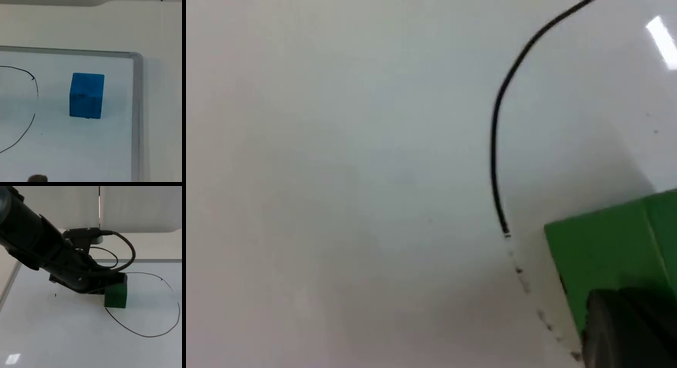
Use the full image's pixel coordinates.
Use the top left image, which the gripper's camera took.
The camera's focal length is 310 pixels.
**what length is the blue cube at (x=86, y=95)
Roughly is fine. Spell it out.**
three inches

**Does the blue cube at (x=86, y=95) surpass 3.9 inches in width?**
nope

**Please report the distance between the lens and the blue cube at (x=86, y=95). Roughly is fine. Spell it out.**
seventeen inches

